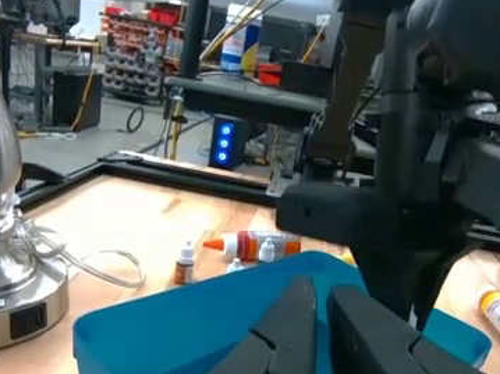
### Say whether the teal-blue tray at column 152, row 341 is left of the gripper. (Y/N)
Y.

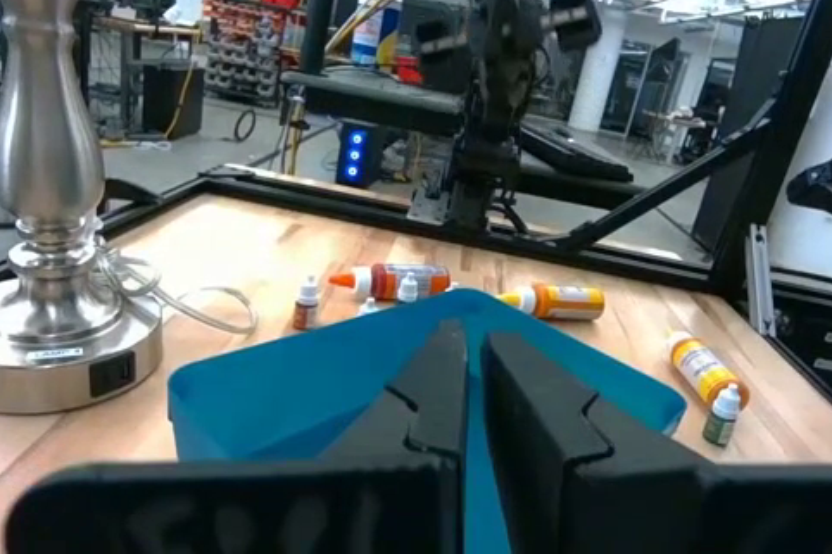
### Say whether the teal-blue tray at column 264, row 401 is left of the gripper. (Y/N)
Y.

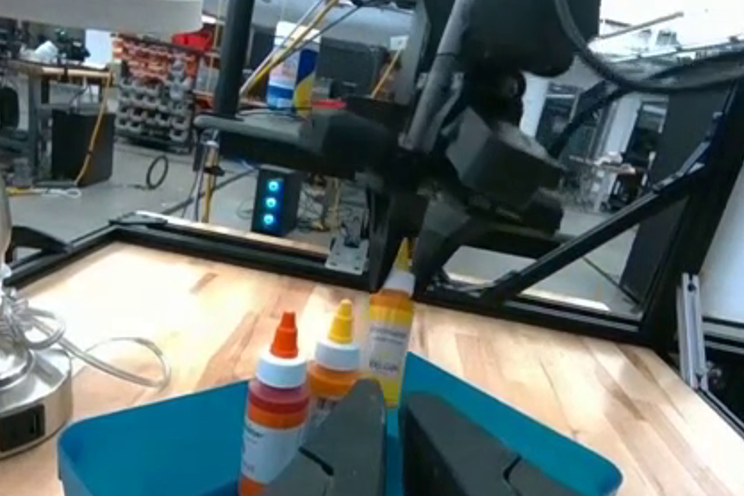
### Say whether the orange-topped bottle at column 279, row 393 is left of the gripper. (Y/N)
Y.

